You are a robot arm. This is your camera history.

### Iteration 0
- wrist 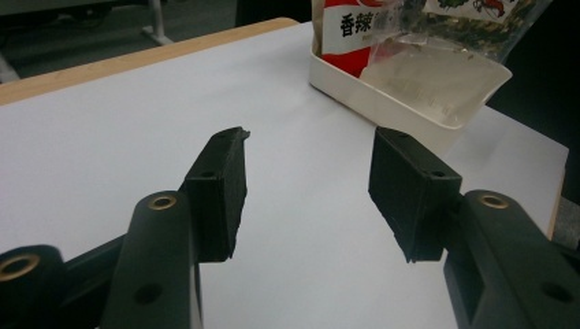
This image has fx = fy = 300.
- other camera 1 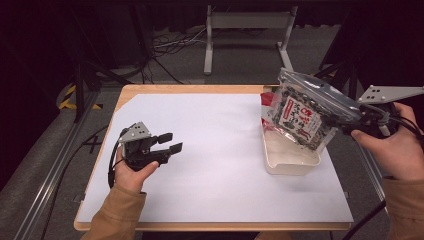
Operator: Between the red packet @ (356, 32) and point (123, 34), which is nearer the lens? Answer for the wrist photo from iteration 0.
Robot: red packet @ (356, 32)
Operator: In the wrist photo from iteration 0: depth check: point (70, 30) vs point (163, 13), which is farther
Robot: point (163, 13)

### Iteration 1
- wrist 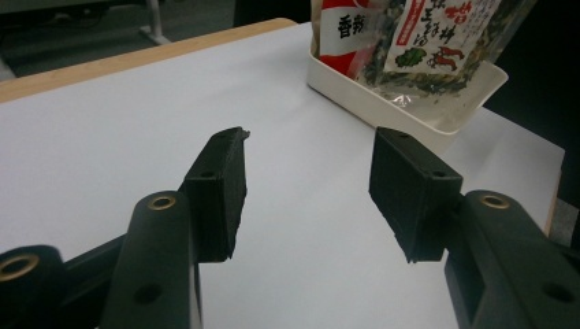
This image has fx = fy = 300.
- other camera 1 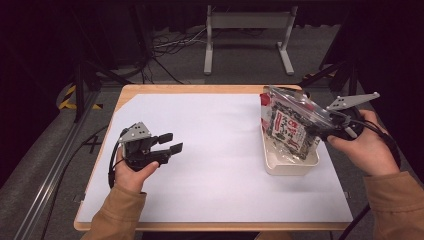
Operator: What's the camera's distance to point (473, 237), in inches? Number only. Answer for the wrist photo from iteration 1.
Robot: 2.6
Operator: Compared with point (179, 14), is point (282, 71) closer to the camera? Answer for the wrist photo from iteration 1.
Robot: yes
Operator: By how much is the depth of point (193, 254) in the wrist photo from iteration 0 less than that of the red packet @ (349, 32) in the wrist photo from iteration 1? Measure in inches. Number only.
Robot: 12.7
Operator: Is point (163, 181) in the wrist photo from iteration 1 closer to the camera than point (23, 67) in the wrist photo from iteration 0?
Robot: yes
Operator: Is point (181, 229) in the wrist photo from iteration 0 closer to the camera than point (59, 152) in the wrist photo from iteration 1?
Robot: yes
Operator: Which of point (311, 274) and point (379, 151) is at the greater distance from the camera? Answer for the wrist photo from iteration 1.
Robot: point (311, 274)
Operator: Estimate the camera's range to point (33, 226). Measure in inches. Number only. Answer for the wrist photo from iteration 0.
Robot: 9.1
